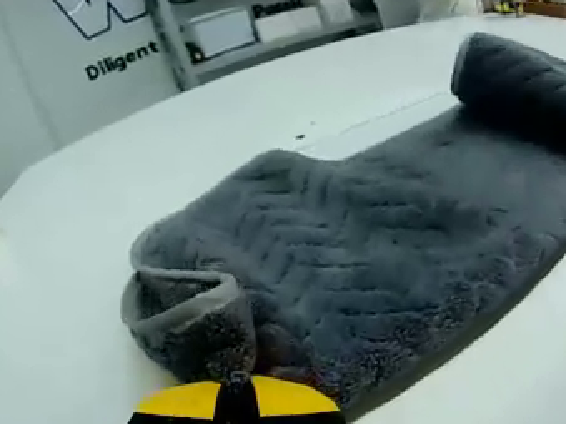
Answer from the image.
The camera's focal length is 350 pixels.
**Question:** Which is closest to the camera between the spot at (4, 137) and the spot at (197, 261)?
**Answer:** spot at (197, 261)

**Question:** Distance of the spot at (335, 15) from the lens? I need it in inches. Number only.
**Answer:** 89.0

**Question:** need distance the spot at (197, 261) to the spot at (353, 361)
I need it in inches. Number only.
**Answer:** 3.5

